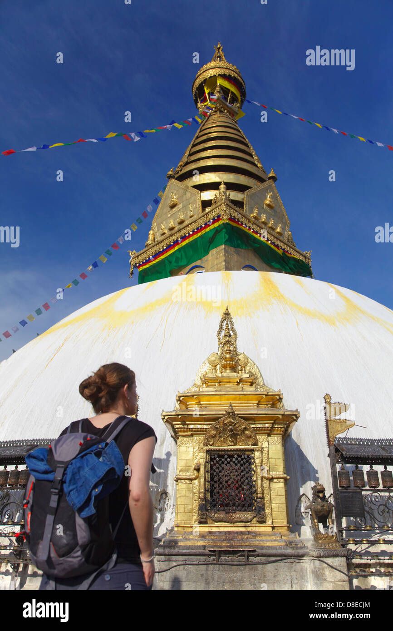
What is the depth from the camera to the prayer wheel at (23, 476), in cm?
519.9
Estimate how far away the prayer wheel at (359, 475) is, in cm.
487.9
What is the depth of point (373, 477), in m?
4.87
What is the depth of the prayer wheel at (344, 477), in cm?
483.6
